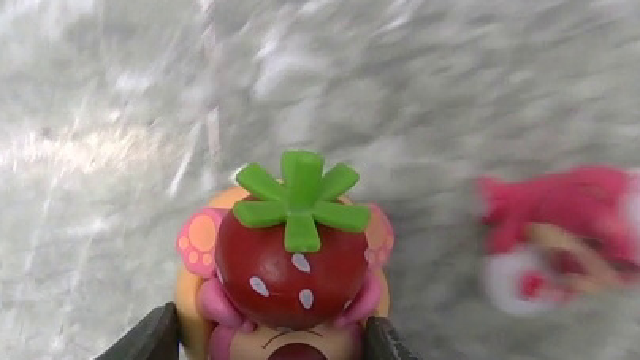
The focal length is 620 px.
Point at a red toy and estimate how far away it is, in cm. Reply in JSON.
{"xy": [586, 227], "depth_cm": 15.6}
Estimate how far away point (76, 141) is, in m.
0.187
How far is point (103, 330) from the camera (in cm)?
19.2
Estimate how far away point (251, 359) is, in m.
0.128
